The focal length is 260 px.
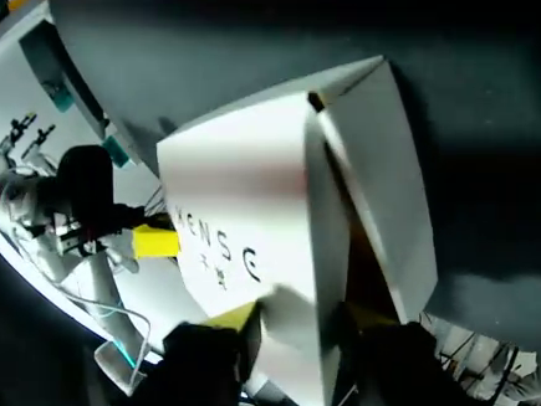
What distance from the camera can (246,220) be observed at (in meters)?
0.105

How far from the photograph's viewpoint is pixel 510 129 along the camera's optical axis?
2.07 inches

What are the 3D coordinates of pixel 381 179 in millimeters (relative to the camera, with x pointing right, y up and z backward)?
(34, 7, -74)

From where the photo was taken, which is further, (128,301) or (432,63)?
(128,301)

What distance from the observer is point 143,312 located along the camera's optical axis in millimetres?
2919

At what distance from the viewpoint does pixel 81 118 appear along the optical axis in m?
2.210

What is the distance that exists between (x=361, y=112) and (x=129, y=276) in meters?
3.390

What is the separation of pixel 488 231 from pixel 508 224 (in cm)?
1.2

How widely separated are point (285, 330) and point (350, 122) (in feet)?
0.298

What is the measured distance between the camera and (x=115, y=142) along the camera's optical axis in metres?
2.292

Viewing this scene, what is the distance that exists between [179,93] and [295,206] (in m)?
0.171

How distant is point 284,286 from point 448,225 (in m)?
0.083

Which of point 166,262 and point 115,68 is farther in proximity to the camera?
point 166,262

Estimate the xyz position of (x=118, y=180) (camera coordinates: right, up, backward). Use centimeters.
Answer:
(-176.4, 25.5, -264.4)

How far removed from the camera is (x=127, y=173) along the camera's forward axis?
2.702 metres

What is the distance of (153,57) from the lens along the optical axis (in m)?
0.177

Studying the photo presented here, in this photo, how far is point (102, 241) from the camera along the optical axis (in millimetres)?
225

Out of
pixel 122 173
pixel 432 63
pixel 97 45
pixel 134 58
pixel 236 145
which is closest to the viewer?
pixel 432 63

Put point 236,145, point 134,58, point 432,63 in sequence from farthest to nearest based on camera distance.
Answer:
point 134,58 → point 236,145 → point 432,63

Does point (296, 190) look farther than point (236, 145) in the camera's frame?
No

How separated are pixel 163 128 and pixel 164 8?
19.3 centimetres

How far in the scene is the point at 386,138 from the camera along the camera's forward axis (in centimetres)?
7.4

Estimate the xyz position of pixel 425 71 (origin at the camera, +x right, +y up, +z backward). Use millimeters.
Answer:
(48, 42, -63)
